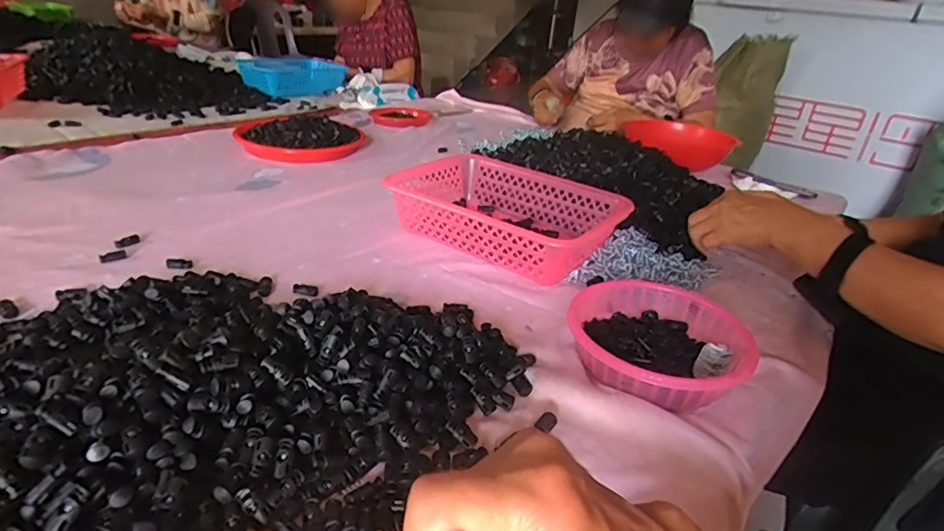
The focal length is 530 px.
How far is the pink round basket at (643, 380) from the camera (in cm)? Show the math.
Edges: (570, 302), (751, 375)
True size ~ 19.4 cm
Size in the image = sqrt((751 - 570)**2 + (375 - 302)**2) = 195 px
Depth = focal length * true size / size in the image = 530 * 19.4 / 195 = 52.7 cm
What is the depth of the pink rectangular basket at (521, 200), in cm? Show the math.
Edges: (383, 180), (602, 245)
True size ~ 33.0 cm
Size in the image = sqrt((602 - 383)**2 + (245 - 180)**2) = 228 px
Depth = focal length * true size / size in the image = 530 * 33.0 / 228 = 76.7 cm
